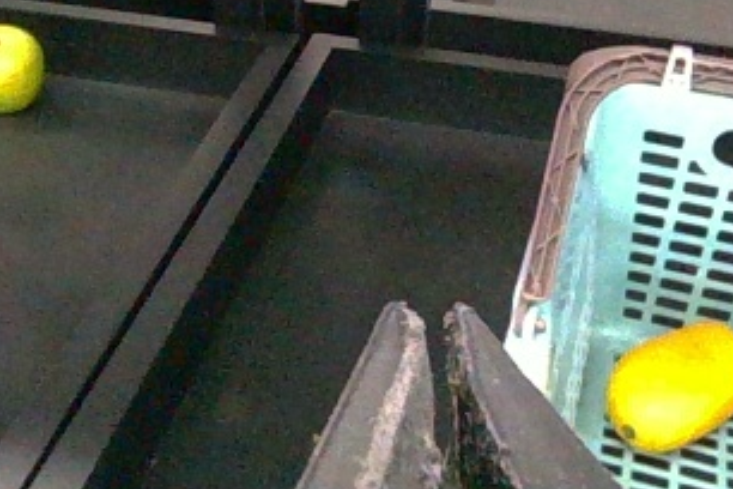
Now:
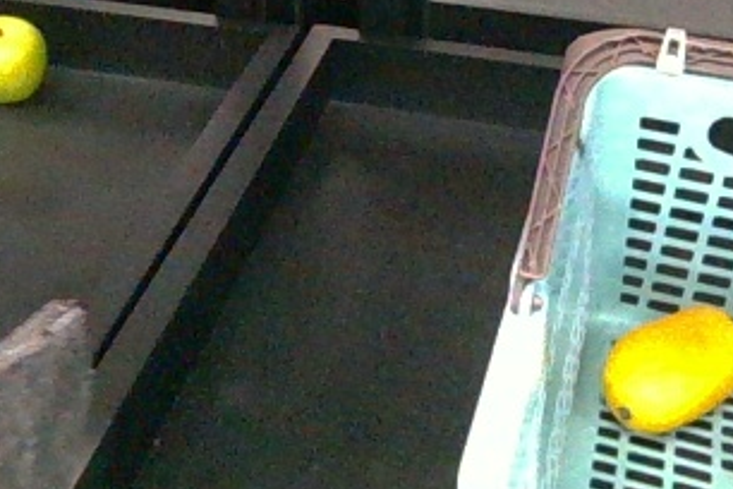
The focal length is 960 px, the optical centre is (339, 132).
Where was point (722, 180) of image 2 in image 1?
[726, 195]
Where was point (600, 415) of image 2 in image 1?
[603, 433]
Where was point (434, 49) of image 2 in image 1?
[435, 58]
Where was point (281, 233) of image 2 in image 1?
[280, 246]
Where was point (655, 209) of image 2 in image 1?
[659, 223]
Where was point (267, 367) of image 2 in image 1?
[265, 384]
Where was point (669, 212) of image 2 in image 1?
[673, 226]
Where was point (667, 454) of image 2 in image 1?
[671, 472]
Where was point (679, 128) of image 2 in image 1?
[683, 141]
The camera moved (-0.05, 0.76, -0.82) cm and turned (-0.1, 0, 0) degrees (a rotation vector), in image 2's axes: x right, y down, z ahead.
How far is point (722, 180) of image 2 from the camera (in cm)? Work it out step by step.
In image 1: (726, 195)
Lens distortion: small
With the camera's turn undone = (726, 195) rotated by (0.1, 0, 0) degrees = (726, 193)
Disparity in y = 193 − 180 = 13 px
Pixels from centre = 193 − 132 = 61 px
Depth = (focal length × move down − pixels from centre × move ahead) / disparity = (960 × 0.76 − 61 × (-0.82)) / 13 = (729.6 − (-50.02)) / 13 = 779.62 / 13 = 60.0 cm
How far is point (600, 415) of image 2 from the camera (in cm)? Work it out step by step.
In image 1: (603, 433)
Lens distortion: small
With the camera's turn undone = (603, 433) rotated by (0.1, 0, 0) degrees = (603, 431)
Disparity in y = 431 − 415 = 16 px
Pixels from centre = 431 − 132 = 299 px
Depth = (focal length × move down − pixels from centre × move ahead) / disparity = (960 × 0.76 − 299 × (-0.82)) / 16 = (729.6 − (-245.18)) / 16 = 974.78 / 16 = 60.9 cm
